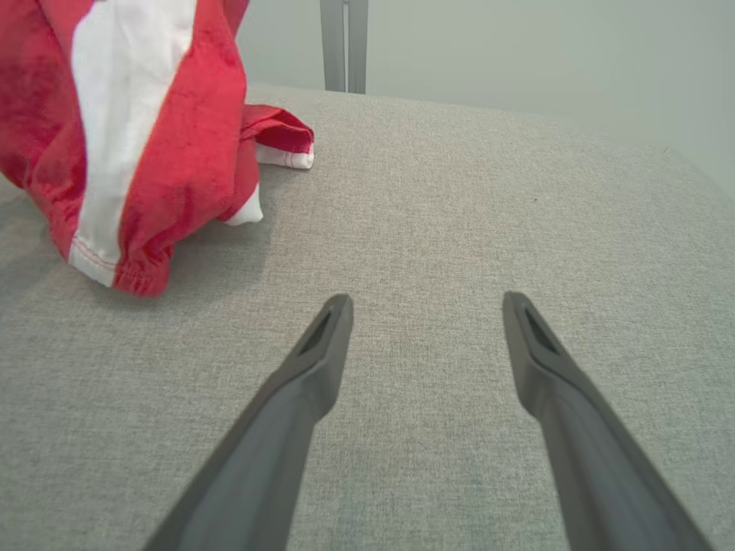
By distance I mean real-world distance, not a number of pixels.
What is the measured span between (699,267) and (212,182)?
328mm

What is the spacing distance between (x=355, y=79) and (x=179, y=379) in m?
0.662

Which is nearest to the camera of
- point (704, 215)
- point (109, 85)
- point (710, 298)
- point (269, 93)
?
point (109, 85)

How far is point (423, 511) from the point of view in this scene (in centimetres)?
15.6

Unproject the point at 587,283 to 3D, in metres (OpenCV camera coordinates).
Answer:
(0.144, 0.005, 0.232)

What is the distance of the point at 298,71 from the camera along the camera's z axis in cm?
69.3

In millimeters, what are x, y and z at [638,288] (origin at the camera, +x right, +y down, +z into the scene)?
(181, 9, 232)

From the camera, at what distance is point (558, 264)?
0.241 meters

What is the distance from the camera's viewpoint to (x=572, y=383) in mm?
70

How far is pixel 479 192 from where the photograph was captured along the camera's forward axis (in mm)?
288

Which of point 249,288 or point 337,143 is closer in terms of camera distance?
point 249,288

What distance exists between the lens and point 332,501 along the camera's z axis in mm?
158

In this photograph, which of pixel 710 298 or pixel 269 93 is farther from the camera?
pixel 269 93

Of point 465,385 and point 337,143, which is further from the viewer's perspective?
point 337,143

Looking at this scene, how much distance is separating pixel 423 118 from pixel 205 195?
264 mm

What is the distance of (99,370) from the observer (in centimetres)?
18.7

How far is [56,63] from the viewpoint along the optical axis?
7.25 inches

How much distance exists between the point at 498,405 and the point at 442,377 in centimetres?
3.1

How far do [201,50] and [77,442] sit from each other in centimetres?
18.4

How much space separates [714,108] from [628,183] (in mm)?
558

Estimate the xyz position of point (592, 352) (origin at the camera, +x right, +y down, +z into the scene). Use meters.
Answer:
(0.128, 0.044, 0.200)

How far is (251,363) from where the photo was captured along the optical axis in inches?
7.49

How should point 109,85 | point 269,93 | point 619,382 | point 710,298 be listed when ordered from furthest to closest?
point 269,93 > point 710,298 > point 619,382 > point 109,85
